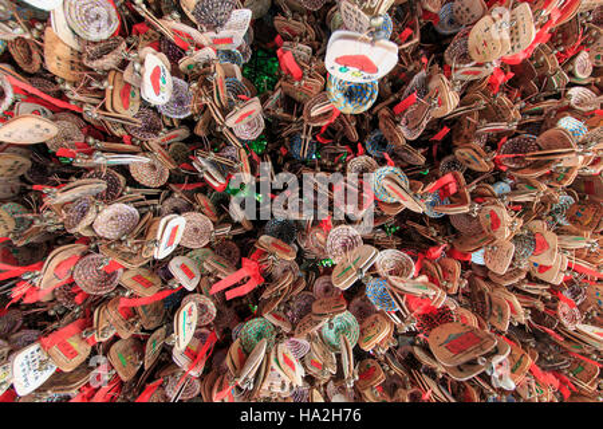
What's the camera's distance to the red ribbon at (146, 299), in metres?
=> Maybe 0.495 metres.
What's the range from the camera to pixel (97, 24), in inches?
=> Looks like 16.8 inches.
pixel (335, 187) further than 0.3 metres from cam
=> Yes
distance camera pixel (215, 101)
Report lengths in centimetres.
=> Depth: 46.7 centimetres.
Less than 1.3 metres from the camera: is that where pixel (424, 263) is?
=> Yes
